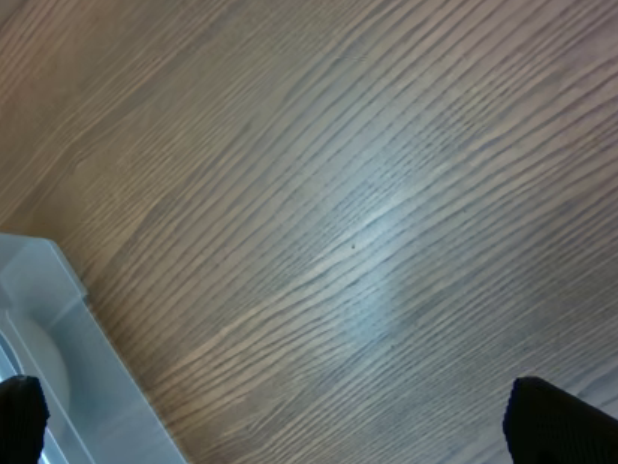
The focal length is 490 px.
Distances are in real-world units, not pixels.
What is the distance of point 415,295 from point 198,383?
19.0 centimetres

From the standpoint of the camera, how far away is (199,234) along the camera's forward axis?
0.399 meters

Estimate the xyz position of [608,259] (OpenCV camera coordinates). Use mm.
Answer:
(190, 18, 326)

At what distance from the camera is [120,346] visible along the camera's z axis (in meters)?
0.417

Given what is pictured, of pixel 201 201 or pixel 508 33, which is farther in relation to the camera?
pixel 201 201

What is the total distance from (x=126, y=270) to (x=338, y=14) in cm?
27.5

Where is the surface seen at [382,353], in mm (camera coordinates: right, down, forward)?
(53, 89, 361)

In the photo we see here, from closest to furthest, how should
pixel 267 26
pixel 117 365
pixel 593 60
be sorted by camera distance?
pixel 593 60 → pixel 267 26 → pixel 117 365

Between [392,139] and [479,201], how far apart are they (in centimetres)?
7.4

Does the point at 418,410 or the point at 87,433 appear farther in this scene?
the point at 87,433

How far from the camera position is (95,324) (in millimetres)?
423

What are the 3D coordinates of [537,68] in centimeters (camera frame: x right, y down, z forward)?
(15.3, -11.0, 33.7)

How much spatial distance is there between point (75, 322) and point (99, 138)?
168mm

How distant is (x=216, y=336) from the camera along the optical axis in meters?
0.394

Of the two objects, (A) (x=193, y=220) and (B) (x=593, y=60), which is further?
(A) (x=193, y=220)

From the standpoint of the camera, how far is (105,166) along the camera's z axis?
424 mm

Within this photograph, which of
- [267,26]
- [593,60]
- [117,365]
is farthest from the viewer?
[117,365]

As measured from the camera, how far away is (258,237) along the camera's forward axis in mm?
386

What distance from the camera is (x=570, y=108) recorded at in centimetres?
33.2

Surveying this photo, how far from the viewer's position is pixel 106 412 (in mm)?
403

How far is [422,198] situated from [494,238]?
5.5 centimetres

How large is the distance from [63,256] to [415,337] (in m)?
0.317

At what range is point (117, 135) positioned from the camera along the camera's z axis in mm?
421
